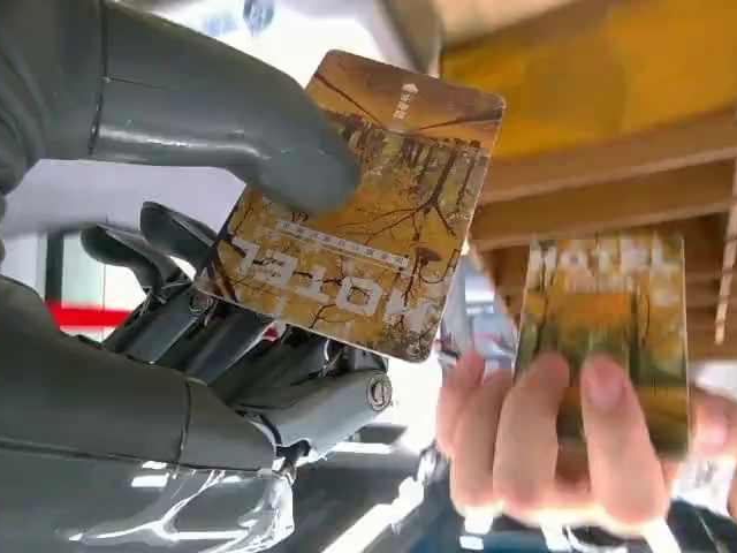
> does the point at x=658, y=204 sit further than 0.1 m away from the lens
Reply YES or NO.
YES
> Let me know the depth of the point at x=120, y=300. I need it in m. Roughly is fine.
Maybe 3.10 m.
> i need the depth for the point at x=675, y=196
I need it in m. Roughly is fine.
Roughly 0.20 m from the viewpoint.
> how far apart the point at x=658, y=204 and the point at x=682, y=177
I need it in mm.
13 mm
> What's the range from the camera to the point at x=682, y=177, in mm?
About 196 mm from the camera.
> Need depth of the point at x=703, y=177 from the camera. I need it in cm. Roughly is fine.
19 cm or so.
